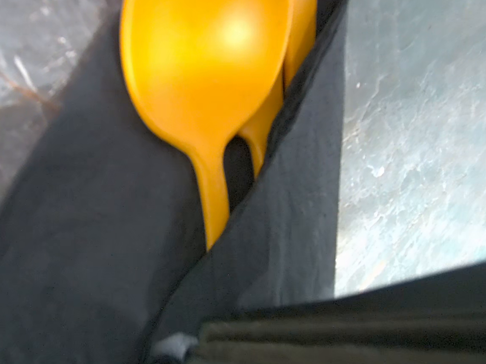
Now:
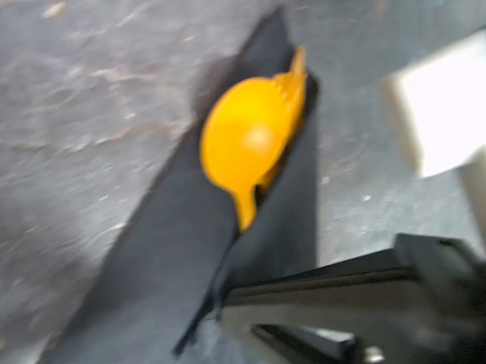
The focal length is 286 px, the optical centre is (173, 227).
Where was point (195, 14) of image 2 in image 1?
out of view
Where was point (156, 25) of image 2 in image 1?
out of view
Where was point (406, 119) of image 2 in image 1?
moved
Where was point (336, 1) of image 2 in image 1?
out of view
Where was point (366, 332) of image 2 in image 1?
out of view
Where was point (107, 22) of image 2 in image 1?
out of view
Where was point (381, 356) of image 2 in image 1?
out of view
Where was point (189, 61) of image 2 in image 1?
out of view
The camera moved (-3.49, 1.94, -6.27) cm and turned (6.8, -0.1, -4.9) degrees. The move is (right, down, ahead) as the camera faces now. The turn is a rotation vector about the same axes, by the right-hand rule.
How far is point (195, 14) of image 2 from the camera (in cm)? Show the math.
In image 1: out of view, so can't triangulate
Depth by eye: about 11.6 cm
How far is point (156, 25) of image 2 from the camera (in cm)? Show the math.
In image 1: out of view, so can't triangulate
Depth by eye: about 10.9 cm
